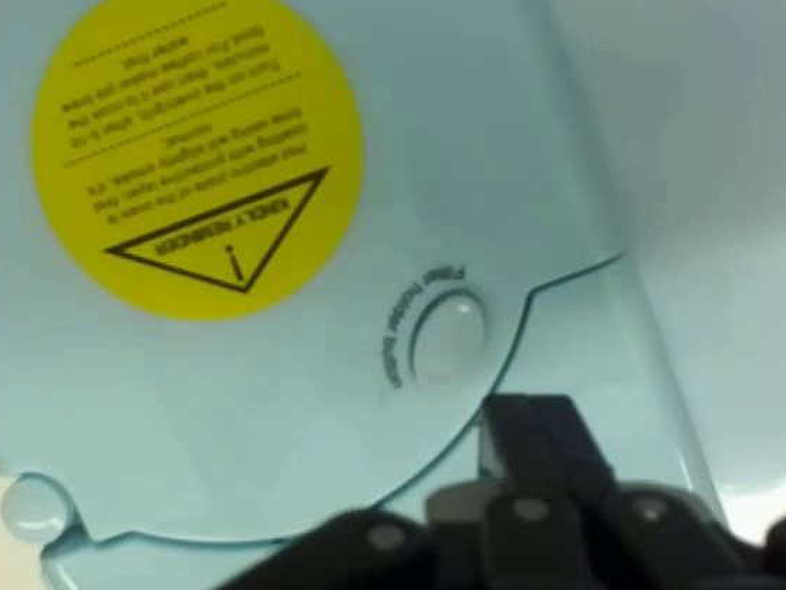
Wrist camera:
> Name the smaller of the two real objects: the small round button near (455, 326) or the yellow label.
The small round button
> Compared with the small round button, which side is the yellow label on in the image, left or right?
Left
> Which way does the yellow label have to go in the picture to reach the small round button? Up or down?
Down
